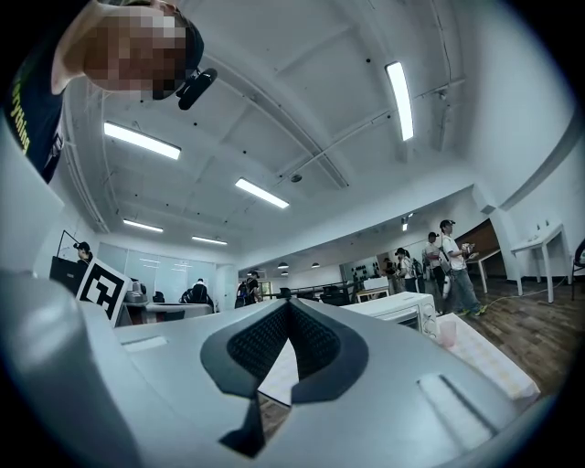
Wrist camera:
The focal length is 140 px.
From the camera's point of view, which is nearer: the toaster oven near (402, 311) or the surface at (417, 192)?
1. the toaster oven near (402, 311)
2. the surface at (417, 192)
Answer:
1.
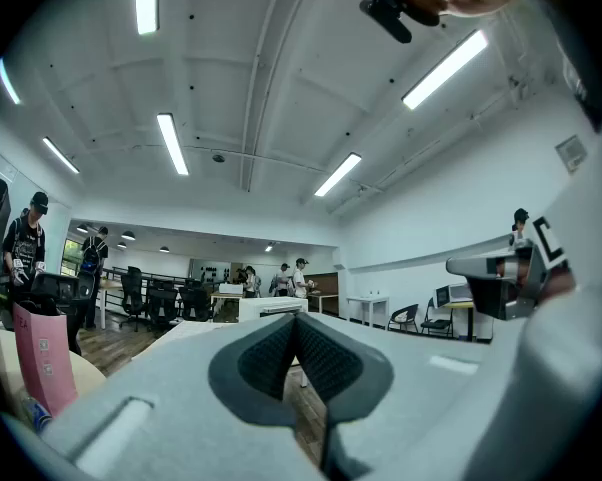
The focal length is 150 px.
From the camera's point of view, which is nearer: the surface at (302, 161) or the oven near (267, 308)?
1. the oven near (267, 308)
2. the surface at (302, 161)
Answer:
1.
